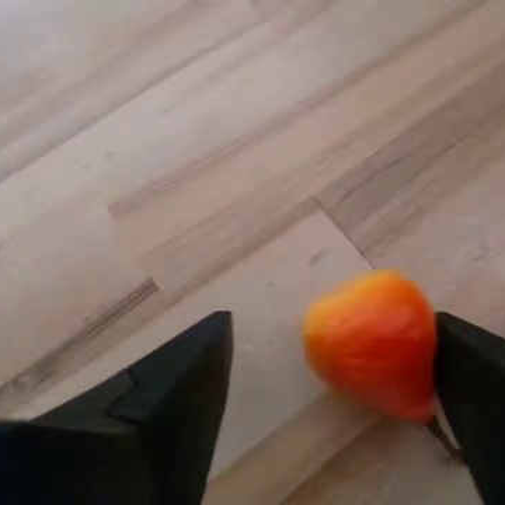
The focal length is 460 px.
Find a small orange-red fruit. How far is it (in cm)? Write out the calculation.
Position in the image: (376, 344)
Edge pixels: (368, 406), (371, 273)
Apparent size = sqrt((371 - 368)^2 + (406 - 273)^2) = 133 px
Actual size: about 3.1 cm
Depth = focal length * actual size / apparent size = 460 * 3.1 / 133 = 10.7 cm
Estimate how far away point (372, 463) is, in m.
0.109
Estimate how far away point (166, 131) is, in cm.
14.6
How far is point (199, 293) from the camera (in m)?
0.127
